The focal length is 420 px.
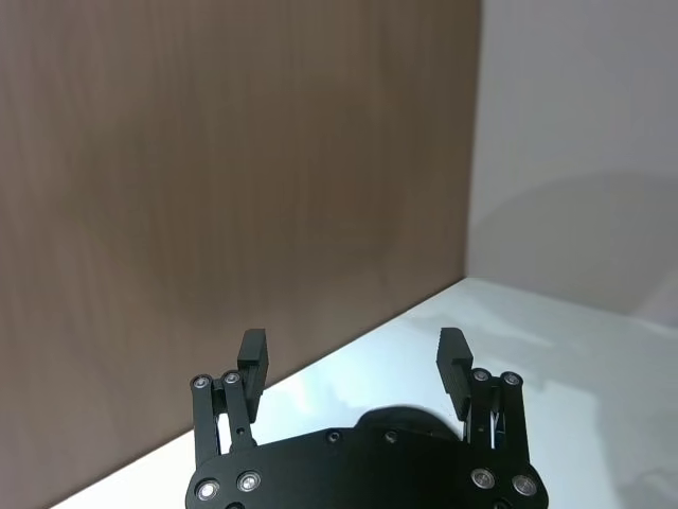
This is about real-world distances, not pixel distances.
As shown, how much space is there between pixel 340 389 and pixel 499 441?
15.56 inches

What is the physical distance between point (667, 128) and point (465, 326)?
409 millimetres

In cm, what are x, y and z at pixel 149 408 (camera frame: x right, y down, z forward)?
(-18.8, 15.2, 41.3)

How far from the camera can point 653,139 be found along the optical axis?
610mm

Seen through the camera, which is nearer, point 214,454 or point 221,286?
point 214,454

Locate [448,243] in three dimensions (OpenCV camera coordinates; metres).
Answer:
(0.214, -0.026, 0.807)

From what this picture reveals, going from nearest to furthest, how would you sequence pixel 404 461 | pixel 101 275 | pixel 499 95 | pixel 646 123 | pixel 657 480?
pixel 404 461 < pixel 101 275 < pixel 657 480 < pixel 646 123 < pixel 499 95

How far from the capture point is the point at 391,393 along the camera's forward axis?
1.672 ft

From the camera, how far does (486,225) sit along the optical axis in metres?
0.819

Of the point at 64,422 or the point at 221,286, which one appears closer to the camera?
the point at 64,422

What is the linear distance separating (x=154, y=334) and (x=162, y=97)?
0.219 m

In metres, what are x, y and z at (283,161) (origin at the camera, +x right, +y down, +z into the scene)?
(-0.062, -0.108, 0.474)

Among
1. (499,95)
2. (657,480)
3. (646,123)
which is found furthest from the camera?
(499,95)

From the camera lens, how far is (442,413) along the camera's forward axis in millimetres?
476

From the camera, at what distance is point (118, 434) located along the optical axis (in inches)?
15.49

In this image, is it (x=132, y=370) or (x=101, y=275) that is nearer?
(x=101, y=275)

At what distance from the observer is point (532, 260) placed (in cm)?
77.4

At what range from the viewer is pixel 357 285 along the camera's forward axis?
2.046 feet

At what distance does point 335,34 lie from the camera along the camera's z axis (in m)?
0.490

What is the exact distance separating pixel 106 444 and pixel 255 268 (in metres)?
0.223

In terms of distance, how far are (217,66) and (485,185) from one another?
572 mm

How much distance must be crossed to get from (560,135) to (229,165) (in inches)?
22.12

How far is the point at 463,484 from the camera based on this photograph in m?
0.114
